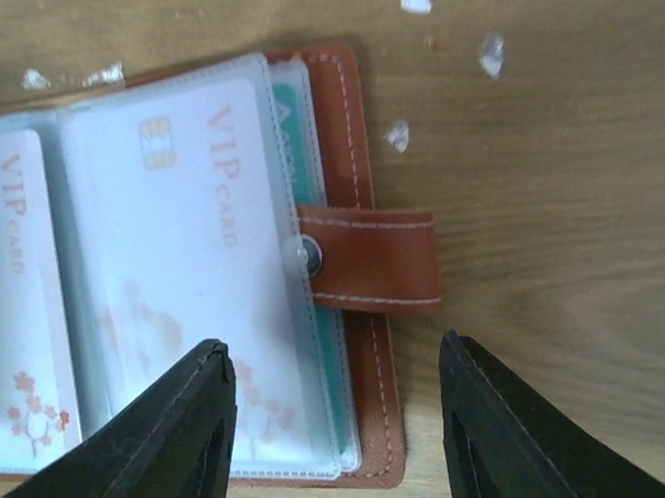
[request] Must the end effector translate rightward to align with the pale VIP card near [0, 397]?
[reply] No
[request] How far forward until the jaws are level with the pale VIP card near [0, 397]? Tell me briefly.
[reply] Roughly 2.2cm.
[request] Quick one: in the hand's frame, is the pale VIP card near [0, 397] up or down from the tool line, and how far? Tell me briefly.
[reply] Target offset 3.4cm down.
